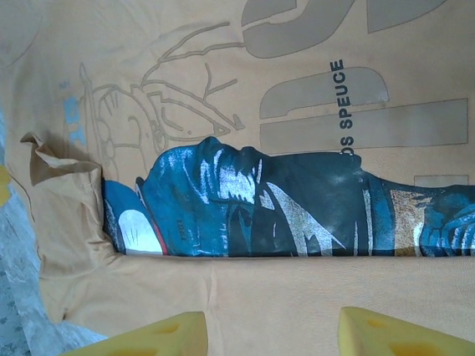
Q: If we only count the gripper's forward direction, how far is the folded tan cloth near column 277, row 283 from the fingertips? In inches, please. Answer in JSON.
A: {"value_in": 3.5}
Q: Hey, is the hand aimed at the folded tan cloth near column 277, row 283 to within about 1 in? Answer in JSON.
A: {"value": false}
